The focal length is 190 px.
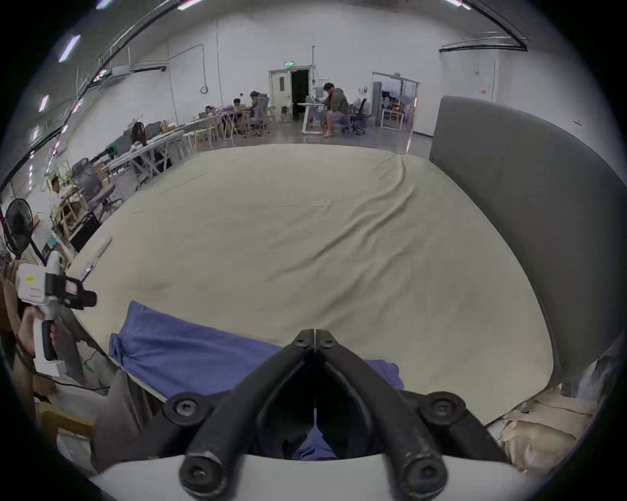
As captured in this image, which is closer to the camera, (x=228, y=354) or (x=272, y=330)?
(x=228, y=354)

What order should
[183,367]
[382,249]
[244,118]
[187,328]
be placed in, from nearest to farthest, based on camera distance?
[183,367], [187,328], [382,249], [244,118]

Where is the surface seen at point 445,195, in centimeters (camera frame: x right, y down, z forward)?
(58.2, -24.4, 66.4)

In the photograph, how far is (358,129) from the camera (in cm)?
389.2

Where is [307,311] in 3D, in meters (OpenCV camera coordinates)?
(-0.011, 0.109, 0.323)

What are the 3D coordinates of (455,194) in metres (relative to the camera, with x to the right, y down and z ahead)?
(0.662, -0.263, 0.679)

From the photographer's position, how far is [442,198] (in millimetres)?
640

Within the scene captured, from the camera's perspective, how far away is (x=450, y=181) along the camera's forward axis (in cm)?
80.2

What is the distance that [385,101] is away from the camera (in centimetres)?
480.8

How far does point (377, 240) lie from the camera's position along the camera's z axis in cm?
45.4

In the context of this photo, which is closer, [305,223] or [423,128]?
[305,223]

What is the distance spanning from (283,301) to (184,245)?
35.3 cm

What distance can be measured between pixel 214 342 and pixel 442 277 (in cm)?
49.2

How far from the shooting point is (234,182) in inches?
28.31

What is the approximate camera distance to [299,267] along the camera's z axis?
0.40 meters

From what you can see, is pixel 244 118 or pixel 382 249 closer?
pixel 382 249

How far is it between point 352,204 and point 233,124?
519.2 centimetres

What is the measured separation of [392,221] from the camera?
513 millimetres

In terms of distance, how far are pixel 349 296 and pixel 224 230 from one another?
1.259ft

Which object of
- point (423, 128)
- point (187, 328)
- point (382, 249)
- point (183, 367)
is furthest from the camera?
point (423, 128)

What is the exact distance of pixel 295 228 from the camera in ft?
1.61

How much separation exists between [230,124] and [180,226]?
5104 mm

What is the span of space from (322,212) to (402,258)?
26.3cm
